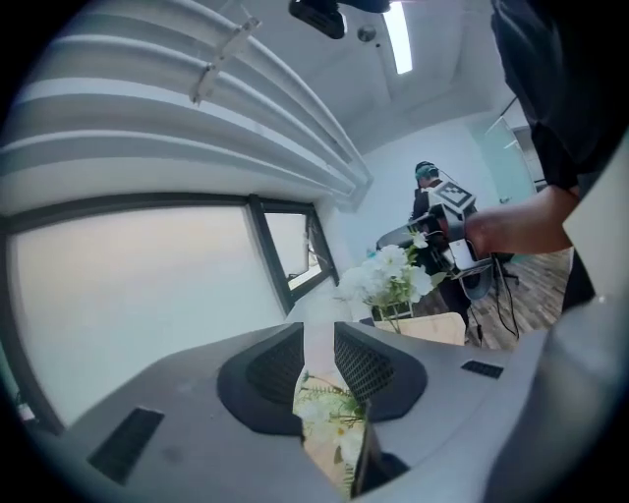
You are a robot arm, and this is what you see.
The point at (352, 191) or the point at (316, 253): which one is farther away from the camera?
the point at (352, 191)

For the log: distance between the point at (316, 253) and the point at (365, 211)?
approximately 1.10 m

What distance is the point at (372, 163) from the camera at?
approximately 2.09 m

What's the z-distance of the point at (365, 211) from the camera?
approximately 2.24 m

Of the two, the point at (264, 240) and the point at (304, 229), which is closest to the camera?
the point at (264, 240)

